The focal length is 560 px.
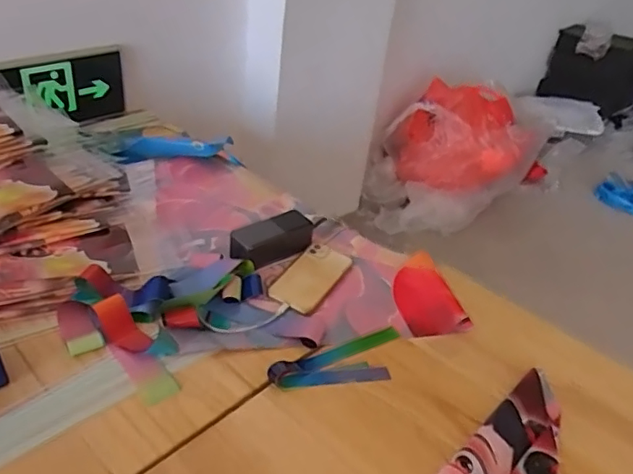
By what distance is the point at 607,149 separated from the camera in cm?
250.2

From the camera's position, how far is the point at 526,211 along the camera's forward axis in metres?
2.019

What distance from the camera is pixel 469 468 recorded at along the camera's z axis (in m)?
0.601

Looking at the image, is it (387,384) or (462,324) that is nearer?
(387,384)

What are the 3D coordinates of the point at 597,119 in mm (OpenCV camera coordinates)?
(1171, -493, 2441)

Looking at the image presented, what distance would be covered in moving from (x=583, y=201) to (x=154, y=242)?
1833 mm

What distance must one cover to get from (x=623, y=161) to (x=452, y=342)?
2.094 metres

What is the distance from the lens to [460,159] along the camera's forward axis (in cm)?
182.8

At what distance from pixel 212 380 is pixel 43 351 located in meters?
0.212

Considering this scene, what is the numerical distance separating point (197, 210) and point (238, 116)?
0.759 meters

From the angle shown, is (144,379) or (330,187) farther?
(330,187)

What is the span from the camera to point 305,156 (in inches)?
69.97

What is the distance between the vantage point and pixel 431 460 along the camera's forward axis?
60.6 cm

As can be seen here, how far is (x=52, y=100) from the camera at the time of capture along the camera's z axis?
106.5 cm

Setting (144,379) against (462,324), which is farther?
(462,324)

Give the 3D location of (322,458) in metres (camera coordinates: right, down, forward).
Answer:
(0.005, 0.236, 0.595)

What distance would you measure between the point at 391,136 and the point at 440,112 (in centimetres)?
17.7

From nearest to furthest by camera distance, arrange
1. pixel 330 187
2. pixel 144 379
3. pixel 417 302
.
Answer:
pixel 144 379
pixel 417 302
pixel 330 187

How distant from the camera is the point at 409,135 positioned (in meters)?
1.832

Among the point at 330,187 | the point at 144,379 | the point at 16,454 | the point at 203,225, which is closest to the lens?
the point at 16,454

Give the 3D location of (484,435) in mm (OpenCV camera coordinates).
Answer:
(186, 222, 639)

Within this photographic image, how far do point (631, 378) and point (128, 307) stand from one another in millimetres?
657

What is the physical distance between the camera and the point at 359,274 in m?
0.856
